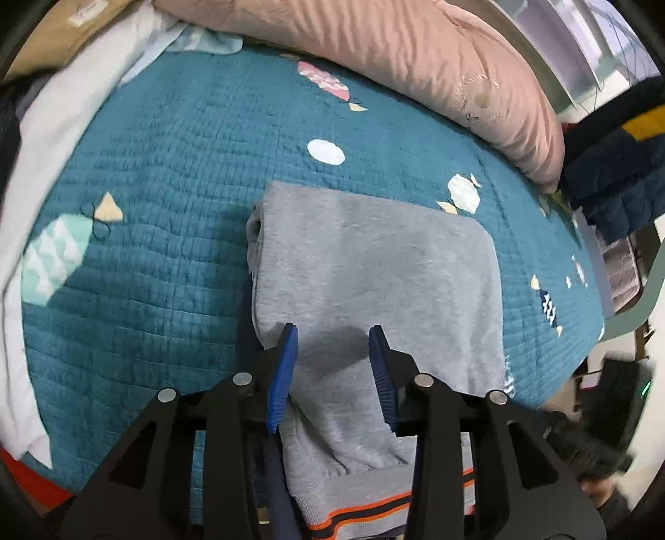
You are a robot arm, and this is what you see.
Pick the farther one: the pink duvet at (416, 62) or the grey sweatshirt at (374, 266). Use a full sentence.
Looking at the pink duvet at (416, 62) and the grey sweatshirt at (374, 266), the one further back is the pink duvet.

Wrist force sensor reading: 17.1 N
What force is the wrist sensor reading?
The wrist force sensor is reading 17.1 N.

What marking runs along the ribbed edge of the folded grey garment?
It has orange and dark stripes running along it.

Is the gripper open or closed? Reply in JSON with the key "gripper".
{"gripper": "open"}

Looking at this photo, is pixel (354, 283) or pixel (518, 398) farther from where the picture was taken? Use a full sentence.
Of pixel (354, 283) and pixel (518, 398), the one with the larger depth is pixel (518, 398).

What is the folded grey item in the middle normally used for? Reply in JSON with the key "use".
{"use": "wearing as clothing"}

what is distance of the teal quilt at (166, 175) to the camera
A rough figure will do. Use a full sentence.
The range from the camera to the teal quilt at (166, 175) is 173 mm.

